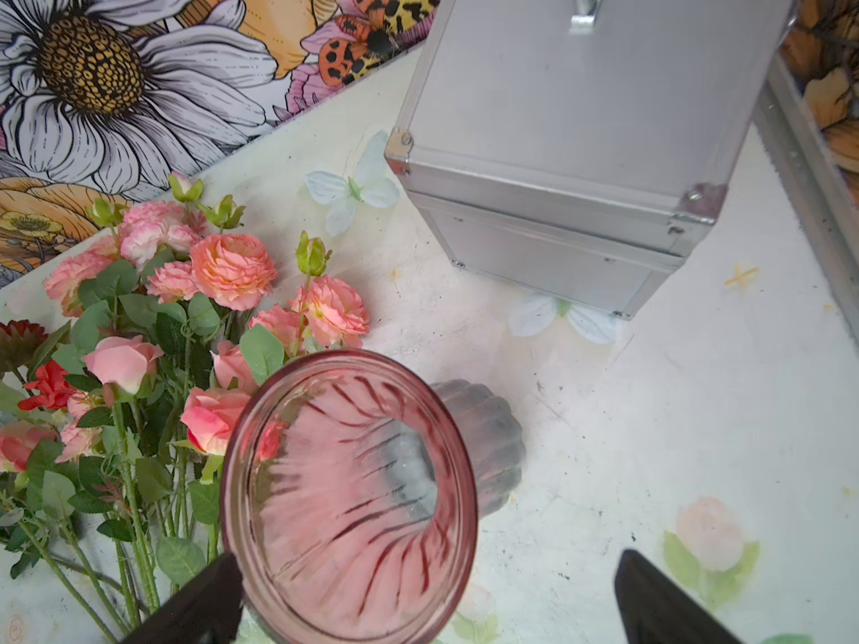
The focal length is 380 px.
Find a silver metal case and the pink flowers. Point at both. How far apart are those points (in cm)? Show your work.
Silver metal case: at (567, 147), depth ≈ 17.2 cm
Pink flowers: at (230, 270), depth ≈ 34.3 cm
Gap in the image plane ≈ 24.3 cm
Depth gap = 34.3 − 17.2 = 17.1 cm
Straight-line distance = √(gap in the image plane² + depth gap²) = √(24.3² + 17.1²) = 29.7 cm
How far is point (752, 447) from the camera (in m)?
0.267
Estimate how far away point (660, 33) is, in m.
0.164
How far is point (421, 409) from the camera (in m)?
0.126
